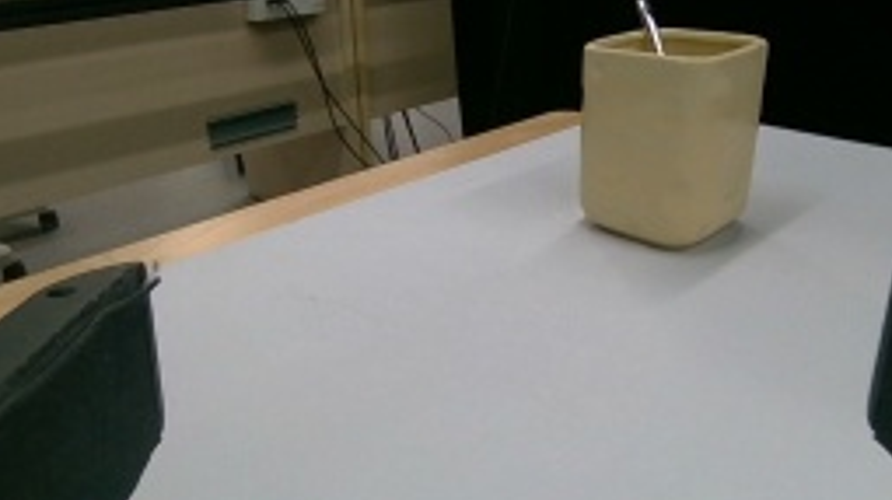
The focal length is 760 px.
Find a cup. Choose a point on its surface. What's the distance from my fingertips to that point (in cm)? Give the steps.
Where the fingertips would meet: at (496, 294), depth: about 11.4 cm
Cup: at (669, 124), depth: about 40.0 cm
Ahead = object depth - fingertip depth = 40.0 - 11.4 = 28.6 cm
Right of the fingertips: about 11.6 cm
Down from the fingertips: about -7.1 cm
Straight-line distance = sqrt(ahead^2 + right^2 + down^2) = sqrt(28.6^2 + 11.6^2 + (-7.1)^2) = 31.7 cm
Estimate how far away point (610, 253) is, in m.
0.433
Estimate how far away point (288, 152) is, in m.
2.018
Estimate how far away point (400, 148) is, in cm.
203.8
